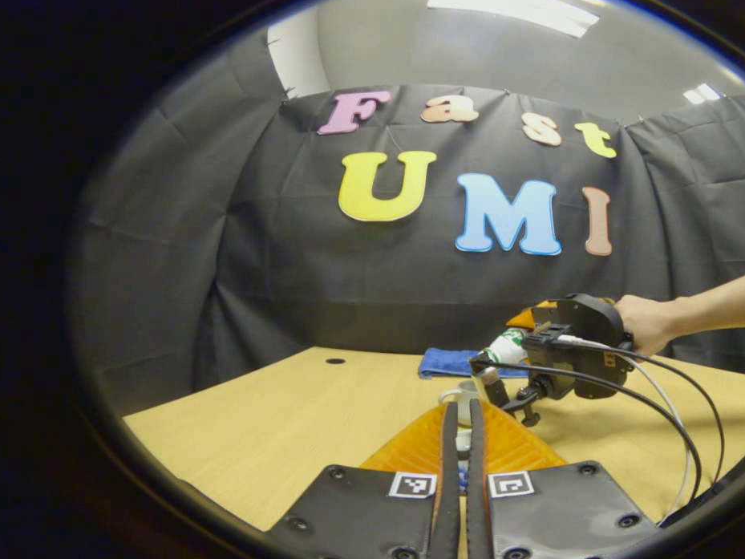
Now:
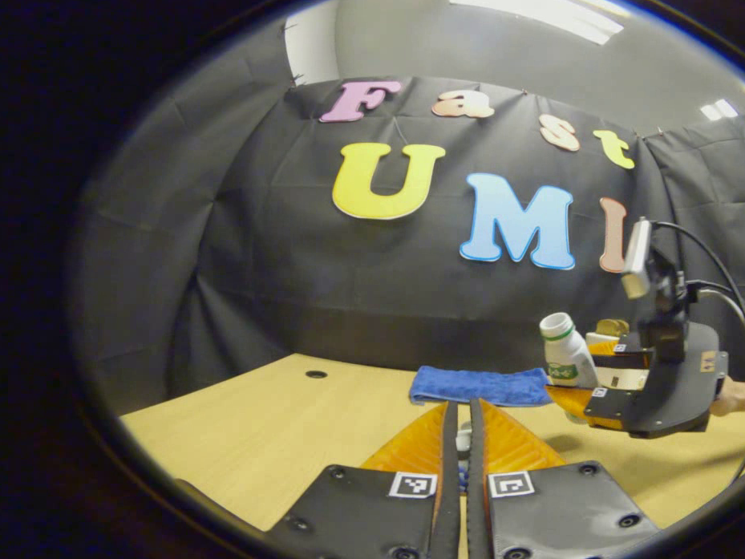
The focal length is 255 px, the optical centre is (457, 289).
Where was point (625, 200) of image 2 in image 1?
[608, 188]
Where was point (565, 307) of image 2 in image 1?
[555, 288]
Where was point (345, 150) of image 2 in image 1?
[345, 160]
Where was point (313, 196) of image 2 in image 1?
[320, 204]
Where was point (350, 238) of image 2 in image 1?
[356, 239]
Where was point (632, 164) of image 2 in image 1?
[614, 153]
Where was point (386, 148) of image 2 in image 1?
[383, 156]
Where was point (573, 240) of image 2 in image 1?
[559, 228]
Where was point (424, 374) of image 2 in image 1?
[431, 354]
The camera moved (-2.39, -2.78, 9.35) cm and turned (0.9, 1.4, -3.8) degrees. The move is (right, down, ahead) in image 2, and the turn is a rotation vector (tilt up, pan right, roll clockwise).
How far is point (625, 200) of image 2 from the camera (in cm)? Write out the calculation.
In image 1: (608, 188)
Lens distortion: too large to triangulate
Depth by eye ≈ 85.3 cm
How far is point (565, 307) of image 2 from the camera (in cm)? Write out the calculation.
In image 1: (555, 288)
Lens distortion: too large to triangulate
Depth by eye ≈ 78.6 cm
